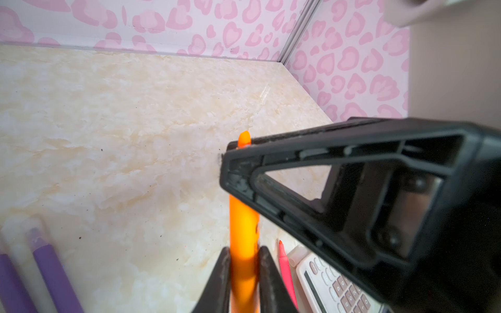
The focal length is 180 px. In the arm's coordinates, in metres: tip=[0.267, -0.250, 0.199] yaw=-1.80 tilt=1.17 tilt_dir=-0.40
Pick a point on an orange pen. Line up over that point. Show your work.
Orange pen: pixel (244, 217)
Where the gripper would land: (242, 257)
Gap right in the image ≈ -0.010 m
Gap up in the image ≈ 0.010 m
Image right, in the arm's axes = (cos(yaw), sin(yaw)) = (cos(-1.80), sin(-1.80)) = (-0.227, -0.974)
Image up, in the arm's axes = (-sin(yaw), cos(yaw)) = (0.974, -0.227)
Move = gap right * image right + gap up * image up = -0.010 * (-0.227, -0.974) + 0.010 * (0.974, -0.227) = (0.012, 0.007) m
New position = tip + move = (0.267, -0.250) + (0.012, 0.007) = (0.279, -0.243) m
Length of the move = sqrt(0.012^2 + 0.007^2) = 0.014 m
Already lined up (within 0.02 m)? 0.014 < 0.02, so yes
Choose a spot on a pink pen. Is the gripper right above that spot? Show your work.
Pink pen: pixel (284, 260)
Where the gripper would land: (242, 257)
Gap right in the image ≈ 0.149 m
Gap up in the image ≈ 0.036 m
Image right, in the arm's axes = (cos(yaw), sin(yaw)) = (cos(-1.80), sin(-1.80)) = (-0.227, -0.974)
Image up, in the arm's axes = (-sin(yaw), cos(yaw)) = (0.974, -0.227)
Move = gap right * image right + gap up * image up = 0.149 * (-0.227, -0.974) + 0.036 * (0.974, -0.227) = (0.001, -0.153) m
New position = tip + move = (0.267, -0.250) + (0.001, -0.153) = (0.268, -0.403) m
Length of the move = sqrt(0.001^2 + (-0.153)^2) = 0.153 m
Lined up (within 0.02 m)? 0.153 >= 0.02, so no
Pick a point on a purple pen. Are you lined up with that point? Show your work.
Purple pen: pixel (63, 296)
Where the gripper would land: (242, 257)
Gap right in the image ≈ -0.124 m
Gap up in the image ≈ -0.011 m
Image right, in the arm's axes = (cos(yaw), sin(yaw)) = (cos(-1.80), sin(-1.80)) = (-0.227, -0.974)
Image up, in the arm's axes = (-sin(yaw), cos(yaw)) = (0.974, -0.227)
Move = gap right * image right + gap up * image up = -0.124 * (-0.227, -0.974) + (-0.011) * (0.974, -0.227) = (0.017, 0.123) m
New position = tip + move = (0.267, -0.250) + (0.017, 0.123) = (0.284, -0.127) m
Length of the move = sqrt(0.017^2 + 0.123^2) = 0.124 m
Lined up (within 0.02 m)? 0.124 >= 0.02, so no
